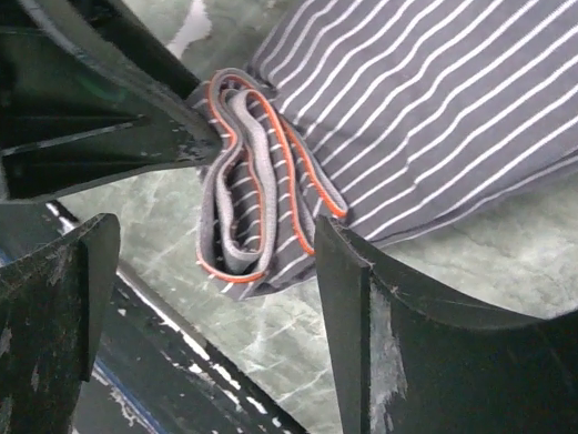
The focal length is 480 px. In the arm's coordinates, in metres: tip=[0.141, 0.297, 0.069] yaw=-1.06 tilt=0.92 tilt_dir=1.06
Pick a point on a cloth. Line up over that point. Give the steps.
Cloth: at (477, 67)
Going straight down, the gripper lands at: (262, 210)
Error right in the picture ≈ 0.064 m
Error up in the picture ≈ 0.048 m
Picture right, in the arm's axes = (cos(yaw), sin(yaw)) = (cos(-1.06), sin(-1.06)) = (0.489, -0.872)
Picture up, in the arm's axes = (-sin(yaw), cos(yaw)) = (0.872, 0.489)
Move = error right · picture right + error up · picture up = 0.064 · (0.489, -0.872) + 0.048 · (0.872, 0.489) = (0.073, -0.032) m
New position = tip + move = (0.141, 0.297) + (0.073, -0.032) = (0.214, 0.265) m
Length of the move = √(0.073² + (-0.032)²) = 0.080 m
Lined up before the move (within 0.02 m)? 0.080 ≥ 0.02, so no
